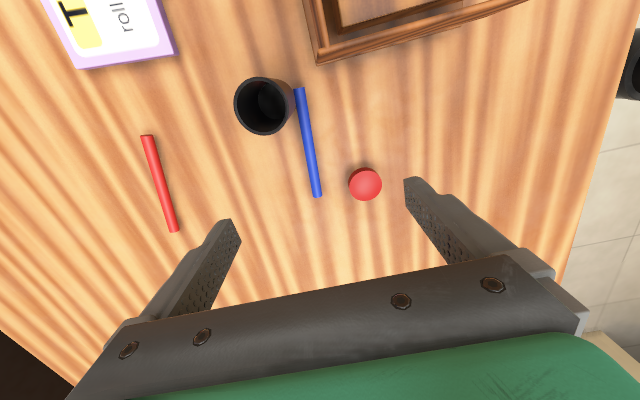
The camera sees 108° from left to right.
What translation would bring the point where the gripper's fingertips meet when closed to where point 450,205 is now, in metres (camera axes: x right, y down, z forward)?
(0.060, -0.005, -0.047)

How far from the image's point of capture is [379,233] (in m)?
0.375

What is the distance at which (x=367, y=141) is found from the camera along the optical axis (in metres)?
0.310

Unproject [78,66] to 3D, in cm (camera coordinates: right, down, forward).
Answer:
(-25.9, -14.3, 25.3)

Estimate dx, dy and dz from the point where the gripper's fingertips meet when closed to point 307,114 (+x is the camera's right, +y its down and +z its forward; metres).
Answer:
(-0.013, -0.110, 0.130)

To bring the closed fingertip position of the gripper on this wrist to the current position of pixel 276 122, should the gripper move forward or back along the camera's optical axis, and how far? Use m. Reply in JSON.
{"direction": "forward", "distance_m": 0.114}

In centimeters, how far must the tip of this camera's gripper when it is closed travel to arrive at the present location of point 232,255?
5.9

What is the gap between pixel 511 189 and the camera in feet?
1.139

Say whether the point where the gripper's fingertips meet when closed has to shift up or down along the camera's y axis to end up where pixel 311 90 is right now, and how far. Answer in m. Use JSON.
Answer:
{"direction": "up", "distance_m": 0.139}

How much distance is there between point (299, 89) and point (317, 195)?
135 mm

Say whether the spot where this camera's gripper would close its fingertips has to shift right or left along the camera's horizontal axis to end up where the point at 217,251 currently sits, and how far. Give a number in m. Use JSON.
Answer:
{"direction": "left", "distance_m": 0.055}

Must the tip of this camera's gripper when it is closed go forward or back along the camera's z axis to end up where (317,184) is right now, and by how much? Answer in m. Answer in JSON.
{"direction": "forward", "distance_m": 0.168}

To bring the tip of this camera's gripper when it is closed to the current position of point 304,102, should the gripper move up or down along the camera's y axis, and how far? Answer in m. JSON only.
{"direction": "up", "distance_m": 0.122}

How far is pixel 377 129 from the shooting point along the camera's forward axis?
0.304 metres

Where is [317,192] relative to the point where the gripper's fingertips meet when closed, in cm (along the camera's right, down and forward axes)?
(-0.2, -1.8, 17.3)

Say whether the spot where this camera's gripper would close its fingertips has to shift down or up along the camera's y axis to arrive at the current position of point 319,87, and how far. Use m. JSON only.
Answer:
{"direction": "up", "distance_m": 0.142}

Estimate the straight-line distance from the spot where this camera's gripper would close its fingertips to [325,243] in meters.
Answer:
0.237

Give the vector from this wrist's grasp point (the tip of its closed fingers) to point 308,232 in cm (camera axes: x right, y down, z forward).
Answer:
(-1.7, 4.3, 21.8)
